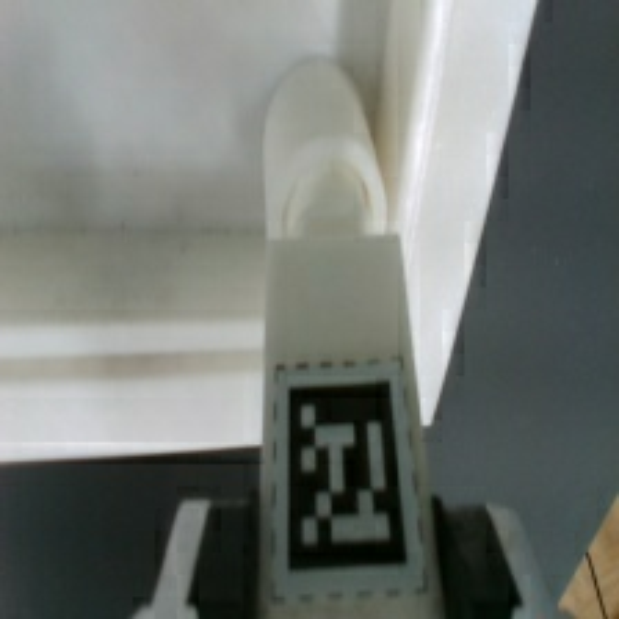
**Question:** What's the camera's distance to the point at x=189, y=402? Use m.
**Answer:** ~0.137 meters

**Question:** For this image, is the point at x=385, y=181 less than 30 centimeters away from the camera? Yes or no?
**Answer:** yes

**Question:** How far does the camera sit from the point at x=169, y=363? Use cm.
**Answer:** ~13.1 centimeters

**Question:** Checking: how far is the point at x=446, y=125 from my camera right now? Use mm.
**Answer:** ~111 millimeters

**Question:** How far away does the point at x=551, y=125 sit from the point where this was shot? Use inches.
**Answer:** ~5.9 inches

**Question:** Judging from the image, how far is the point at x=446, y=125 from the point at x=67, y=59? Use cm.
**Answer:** ~10.2 centimeters

